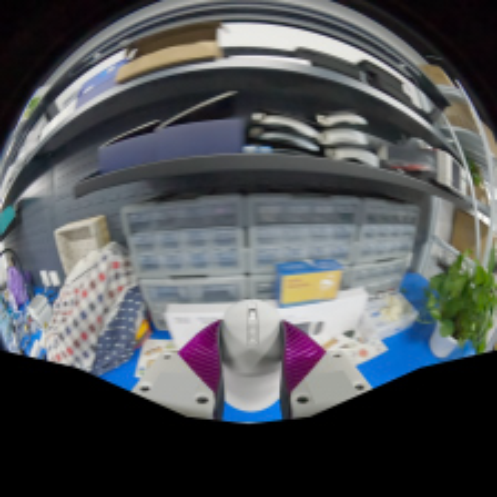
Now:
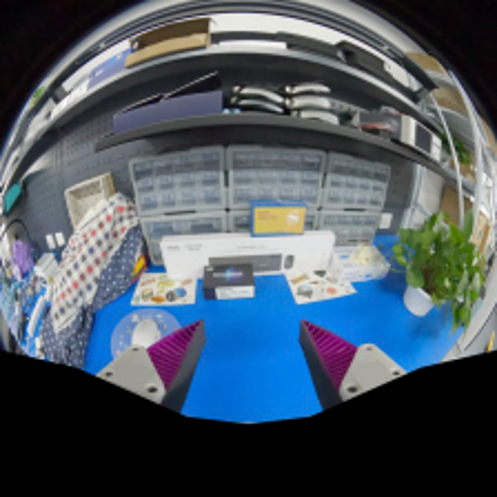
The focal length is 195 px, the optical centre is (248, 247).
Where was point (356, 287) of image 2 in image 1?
[386, 343]
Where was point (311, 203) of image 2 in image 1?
[344, 260]
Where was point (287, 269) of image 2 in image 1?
[316, 335]
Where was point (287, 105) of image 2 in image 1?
[320, 141]
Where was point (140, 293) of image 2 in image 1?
[145, 364]
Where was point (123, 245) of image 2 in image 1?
[120, 309]
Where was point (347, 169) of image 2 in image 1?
[380, 217]
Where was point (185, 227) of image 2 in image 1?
[195, 293]
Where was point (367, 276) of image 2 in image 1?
[396, 329]
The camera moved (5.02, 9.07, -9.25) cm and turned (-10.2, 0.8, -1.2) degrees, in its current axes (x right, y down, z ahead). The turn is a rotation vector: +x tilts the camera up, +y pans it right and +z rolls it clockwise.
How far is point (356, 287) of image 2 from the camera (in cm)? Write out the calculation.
Same point in image 1: (386, 343)
Lens distortion: too large to triangulate
Depth by eye ~ 55.5 cm
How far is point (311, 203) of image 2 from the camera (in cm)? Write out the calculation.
Same point in image 1: (344, 260)
Lens distortion: too large to triangulate
Depth by eye ~ 56.8 cm
